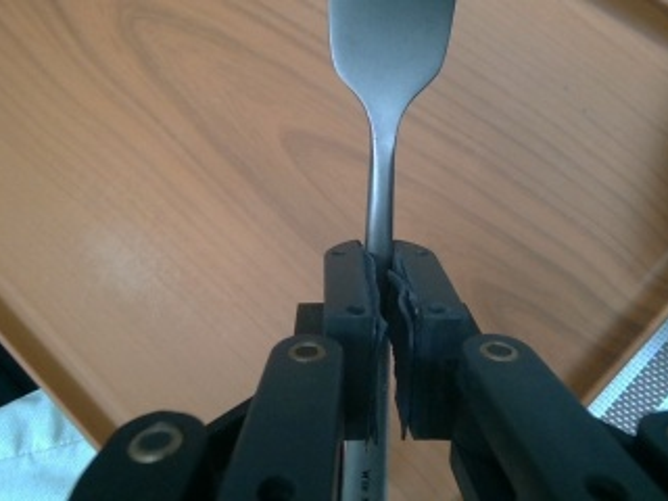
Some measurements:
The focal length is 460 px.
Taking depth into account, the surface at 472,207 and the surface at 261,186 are 8.6 cm apart.
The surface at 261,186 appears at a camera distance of 19.3 cm.
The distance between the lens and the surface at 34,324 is 21.0 cm.
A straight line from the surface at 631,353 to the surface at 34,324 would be 24.6 cm long.
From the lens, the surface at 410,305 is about 8.5 cm away.
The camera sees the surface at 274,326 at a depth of 18.7 cm.
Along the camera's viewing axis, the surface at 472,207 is 17.3 cm out.
